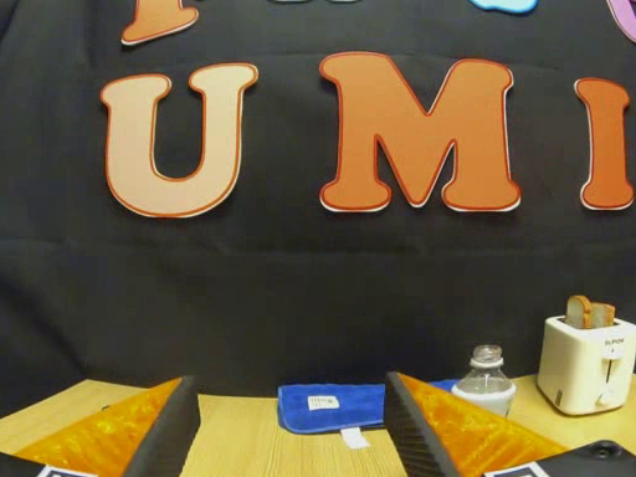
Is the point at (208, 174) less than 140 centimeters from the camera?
Yes.
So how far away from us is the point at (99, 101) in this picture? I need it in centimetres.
63.3
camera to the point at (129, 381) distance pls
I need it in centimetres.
65.9
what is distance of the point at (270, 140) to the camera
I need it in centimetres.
63.6
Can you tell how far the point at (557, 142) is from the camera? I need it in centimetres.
59.4
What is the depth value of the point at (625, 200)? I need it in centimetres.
57.8
